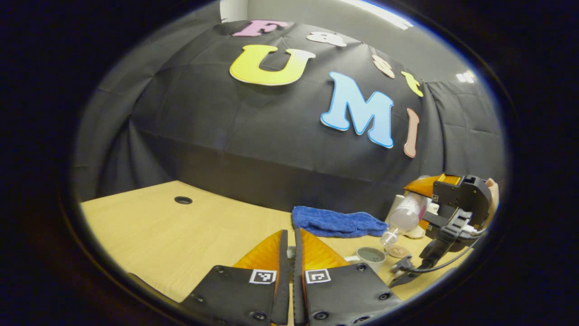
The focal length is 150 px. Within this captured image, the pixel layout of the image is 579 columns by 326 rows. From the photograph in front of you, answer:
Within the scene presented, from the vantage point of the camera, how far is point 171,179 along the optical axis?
1.507ft

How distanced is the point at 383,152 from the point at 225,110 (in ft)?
2.26

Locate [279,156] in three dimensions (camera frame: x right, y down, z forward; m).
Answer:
(-0.034, -0.042, 0.502)

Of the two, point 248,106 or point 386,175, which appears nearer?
point 248,106

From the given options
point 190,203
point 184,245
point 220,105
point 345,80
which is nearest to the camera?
point 184,245

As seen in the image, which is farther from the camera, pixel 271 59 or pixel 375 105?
pixel 375 105

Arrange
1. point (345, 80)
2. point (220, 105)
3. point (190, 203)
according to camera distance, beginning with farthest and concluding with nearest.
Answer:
point (345, 80) → point (220, 105) → point (190, 203)

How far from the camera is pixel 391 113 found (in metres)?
0.56

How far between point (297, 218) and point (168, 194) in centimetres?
42.5

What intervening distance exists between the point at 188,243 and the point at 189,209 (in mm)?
157

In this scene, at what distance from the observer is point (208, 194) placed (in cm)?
46.6

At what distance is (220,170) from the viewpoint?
48.1 cm

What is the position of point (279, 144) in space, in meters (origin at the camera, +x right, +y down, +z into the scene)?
(-0.034, -0.090, 0.498)

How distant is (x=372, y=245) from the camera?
32.3cm

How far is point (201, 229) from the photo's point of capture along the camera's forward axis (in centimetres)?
23.9

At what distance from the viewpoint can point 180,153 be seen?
44.4 centimetres

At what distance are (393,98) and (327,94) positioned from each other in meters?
0.43

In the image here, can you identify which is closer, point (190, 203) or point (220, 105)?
point (190, 203)

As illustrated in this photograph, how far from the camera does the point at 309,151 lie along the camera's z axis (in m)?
0.52

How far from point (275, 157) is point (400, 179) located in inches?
24.89

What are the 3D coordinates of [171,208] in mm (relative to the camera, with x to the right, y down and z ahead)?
(-298, 121, 260)

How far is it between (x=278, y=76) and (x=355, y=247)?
0.71 metres

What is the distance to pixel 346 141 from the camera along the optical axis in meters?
0.53
